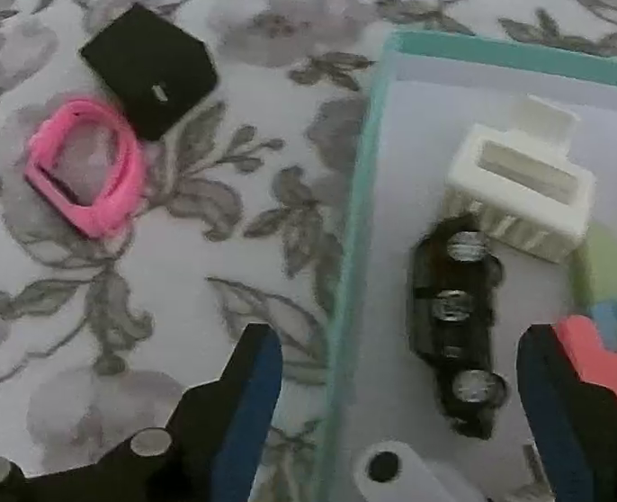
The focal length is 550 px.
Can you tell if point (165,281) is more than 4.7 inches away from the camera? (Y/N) Y
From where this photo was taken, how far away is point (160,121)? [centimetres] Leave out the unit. 22.5
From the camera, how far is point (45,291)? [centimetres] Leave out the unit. 21.6
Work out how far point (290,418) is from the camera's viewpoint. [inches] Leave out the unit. 7.6
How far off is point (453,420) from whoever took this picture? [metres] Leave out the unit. 0.164
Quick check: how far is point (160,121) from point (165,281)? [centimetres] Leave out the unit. 6.7
